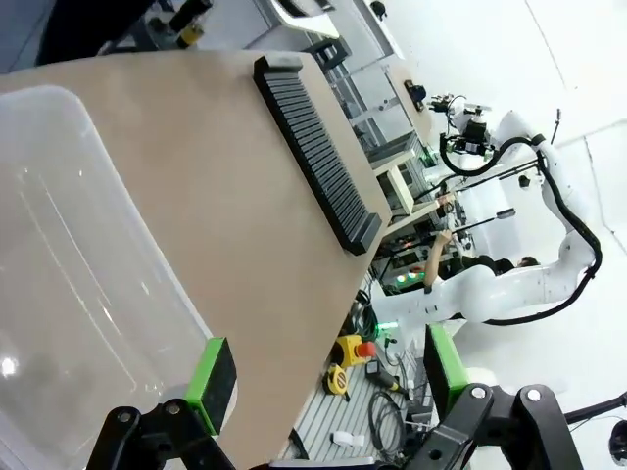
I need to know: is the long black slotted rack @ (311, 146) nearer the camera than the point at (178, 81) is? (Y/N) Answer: N
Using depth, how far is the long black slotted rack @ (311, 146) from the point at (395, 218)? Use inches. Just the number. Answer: 66.8
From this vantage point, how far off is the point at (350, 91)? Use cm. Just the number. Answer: 388.2
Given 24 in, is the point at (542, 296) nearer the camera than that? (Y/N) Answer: N
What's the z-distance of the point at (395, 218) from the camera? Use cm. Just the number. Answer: 238.1
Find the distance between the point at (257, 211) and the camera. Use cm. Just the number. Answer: 58.0
